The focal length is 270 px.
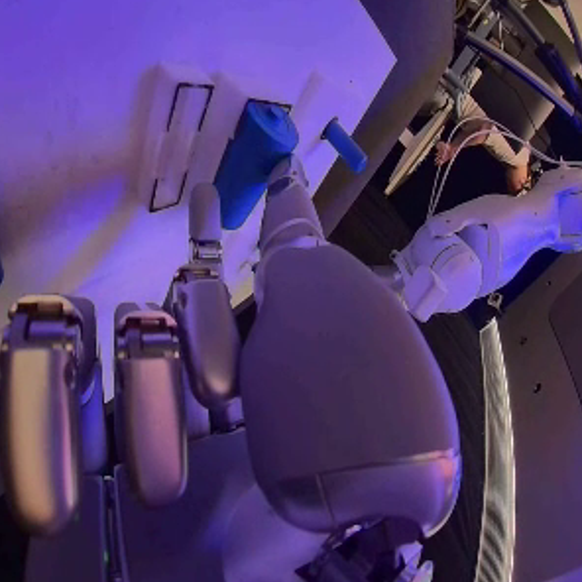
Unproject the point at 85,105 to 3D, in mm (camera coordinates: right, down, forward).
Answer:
(-69, -51, 64)

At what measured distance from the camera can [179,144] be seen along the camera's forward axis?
0.101 meters

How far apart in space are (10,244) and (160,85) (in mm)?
81

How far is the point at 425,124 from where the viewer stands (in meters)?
1.425

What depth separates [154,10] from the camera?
0.061 metres

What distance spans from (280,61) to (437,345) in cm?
204.3

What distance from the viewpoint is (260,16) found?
96 mm

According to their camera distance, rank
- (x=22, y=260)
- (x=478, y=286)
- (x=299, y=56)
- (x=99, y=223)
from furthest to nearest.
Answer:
(x=478, y=286) > (x=299, y=56) > (x=99, y=223) > (x=22, y=260)

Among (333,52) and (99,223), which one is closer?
(99,223)

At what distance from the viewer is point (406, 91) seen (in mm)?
376

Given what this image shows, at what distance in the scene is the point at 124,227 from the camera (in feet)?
0.397

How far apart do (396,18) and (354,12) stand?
9.0 cm

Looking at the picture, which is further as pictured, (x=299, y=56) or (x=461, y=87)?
(x=461, y=87)

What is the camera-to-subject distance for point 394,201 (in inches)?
89.34

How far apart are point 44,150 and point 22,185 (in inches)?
0.55

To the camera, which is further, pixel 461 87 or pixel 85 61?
pixel 461 87

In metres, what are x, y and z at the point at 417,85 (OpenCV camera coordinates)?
(0.244, -0.294, 0.408)

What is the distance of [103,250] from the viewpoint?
11.8cm

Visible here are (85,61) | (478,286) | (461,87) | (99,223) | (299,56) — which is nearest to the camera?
(85,61)

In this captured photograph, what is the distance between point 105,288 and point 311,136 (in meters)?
0.188

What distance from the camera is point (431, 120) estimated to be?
1.402m

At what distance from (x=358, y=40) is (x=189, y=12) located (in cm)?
15.4

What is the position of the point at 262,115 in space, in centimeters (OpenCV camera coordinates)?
(-1.2, -6.5, 11.2)
